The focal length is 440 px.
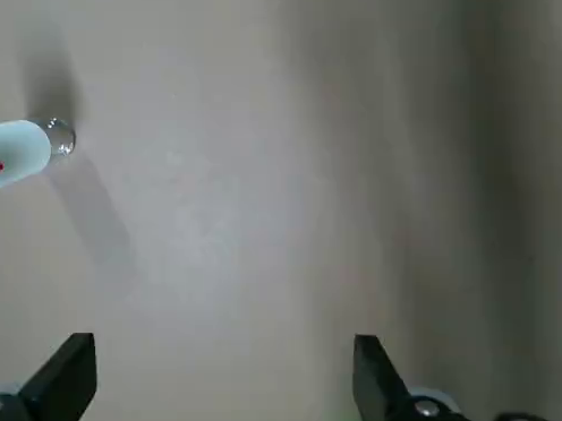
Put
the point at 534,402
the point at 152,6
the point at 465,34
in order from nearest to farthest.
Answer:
the point at 152,6, the point at 465,34, the point at 534,402

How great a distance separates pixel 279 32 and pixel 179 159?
193 millimetres

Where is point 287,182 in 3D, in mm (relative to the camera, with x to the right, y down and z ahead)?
(7, -35, 559)

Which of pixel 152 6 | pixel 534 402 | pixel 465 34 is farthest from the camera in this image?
pixel 534 402

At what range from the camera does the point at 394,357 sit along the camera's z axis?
640mm

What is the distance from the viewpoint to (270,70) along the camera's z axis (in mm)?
519

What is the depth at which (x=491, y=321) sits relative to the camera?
2.076 feet

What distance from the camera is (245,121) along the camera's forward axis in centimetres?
53.4

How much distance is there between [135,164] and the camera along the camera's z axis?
0.54m

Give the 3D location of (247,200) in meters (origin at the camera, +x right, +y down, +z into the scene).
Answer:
(-0.043, -0.013, 0.563)

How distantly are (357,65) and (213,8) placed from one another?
18.1 centimetres

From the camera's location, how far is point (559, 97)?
551mm

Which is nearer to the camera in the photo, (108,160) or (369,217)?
(108,160)

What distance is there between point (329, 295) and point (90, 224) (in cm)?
33.2

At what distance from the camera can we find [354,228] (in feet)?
1.91

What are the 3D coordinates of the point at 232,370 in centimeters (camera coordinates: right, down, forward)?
(-7.0, 22.9, 63.1)

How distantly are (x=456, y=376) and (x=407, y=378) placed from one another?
0.07m

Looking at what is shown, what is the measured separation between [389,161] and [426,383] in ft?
1.10

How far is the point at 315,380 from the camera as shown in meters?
0.64

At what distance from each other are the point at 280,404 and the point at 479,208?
392 millimetres

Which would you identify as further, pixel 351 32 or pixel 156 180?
pixel 156 180

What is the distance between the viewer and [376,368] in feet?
0.39

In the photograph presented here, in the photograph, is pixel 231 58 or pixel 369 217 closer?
pixel 231 58
